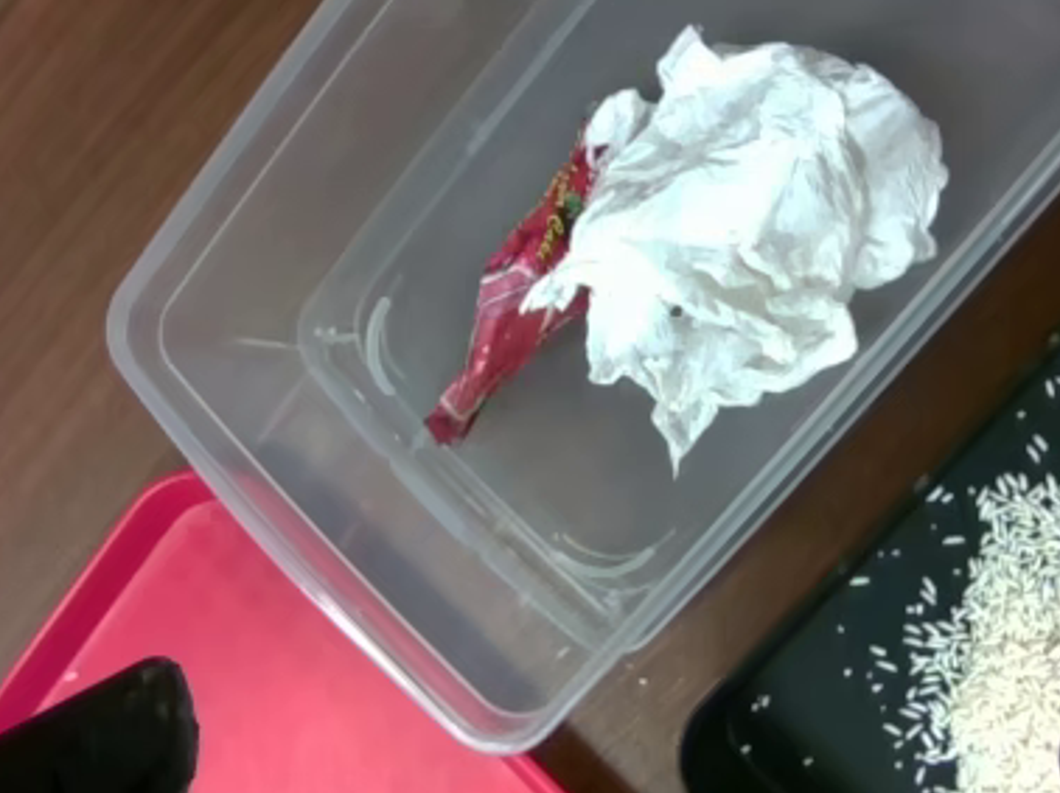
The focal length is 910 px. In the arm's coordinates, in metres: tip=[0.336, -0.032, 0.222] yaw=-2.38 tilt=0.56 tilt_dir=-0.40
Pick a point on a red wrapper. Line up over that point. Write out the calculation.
Red wrapper: at (514, 332)
Spot straight below the gripper: (793, 525)
Offset right in the image ~ -0.096 m
Offset up in the image ~ 0.068 m
Image right, in the arm's axes = (cos(yaw), sin(yaw)) = (cos(-2.38), sin(-2.38)) = (-0.724, -0.690)
Image up, in the arm's axes = (-sin(yaw), cos(yaw)) = (0.690, -0.724)
Move = offset right * image right + offset up * image up = -0.096 * (-0.724, -0.690) + 0.068 * (0.690, -0.724) = (0.116, 0.017) m
Goal = tip + move = (0.336, -0.032) + (0.116, 0.017) = (0.452, -0.015) m
Distance to move = sqrt(0.116**2 + 0.017**2) = 0.117 m
Lined up to begin with (within 0.02 m)? 0.117 >= 0.02, so no
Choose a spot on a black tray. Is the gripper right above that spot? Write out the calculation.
Black tray: at (800, 791)
Spot straight below the gripper: (793, 525)
Offset right in the image ~ 0.001 m
Offset up in the image ~ -0.091 m
Image right, in the arm's axes = (cos(yaw), sin(yaw)) = (cos(-2.38), sin(-2.38)) = (-0.724, -0.690)
Image up, in the arm's axes = (-sin(yaw), cos(yaw)) = (0.690, -0.724)
Move = offset right * image right + offset up * image up = 0.001 * (-0.724, -0.690) + (-0.091) * (0.690, -0.724) = (-0.064, 0.065) m
Goal = tip + move = (0.336, -0.032) + (-0.064, 0.065) = (0.272, 0.033) m
Distance to move = sqrt((-0.064)**2 + 0.065**2) = 0.091 m
Lined up (within 0.02 m)? 0.091 >= 0.02, so no
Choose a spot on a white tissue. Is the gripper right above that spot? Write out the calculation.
White tissue: at (764, 194)
Spot straight below the gripper: (793, 525)
Offset right in the image ~ -0.005 m
Offset up in the image ~ 0.107 m
Image right, in the arm's axes = (cos(yaw), sin(yaw)) = (cos(-2.38), sin(-2.38)) = (-0.724, -0.690)
Image up, in the arm's axes = (-sin(yaw), cos(yaw)) = (0.690, -0.724)
Move = offset right * image right + offset up * image up = -0.005 * (-0.724, -0.690) + 0.107 * (0.690, -0.724) = (0.077, -0.074) m
Goal = tip + move = (0.336, -0.032) + (0.077, -0.074) = (0.413, -0.106) m
Distance to move = sqrt(0.077**2 + (-0.074)**2) = 0.107 m
Lined up (within 0.02 m)? 0.107 >= 0.02, so no
